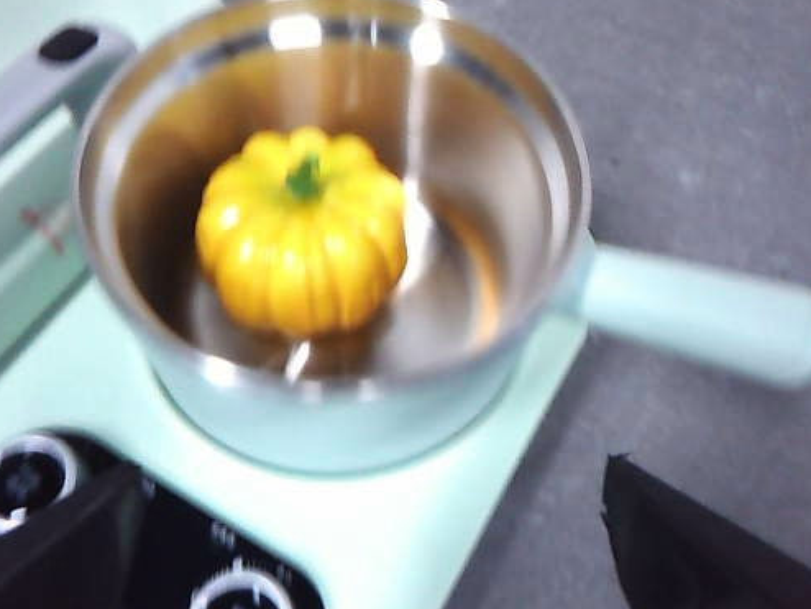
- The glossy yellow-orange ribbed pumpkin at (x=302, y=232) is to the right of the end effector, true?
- No.
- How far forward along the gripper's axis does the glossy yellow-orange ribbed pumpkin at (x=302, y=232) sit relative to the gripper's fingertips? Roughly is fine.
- Approx. 0.15 m.
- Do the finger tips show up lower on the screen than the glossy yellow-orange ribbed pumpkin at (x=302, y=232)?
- Yes.
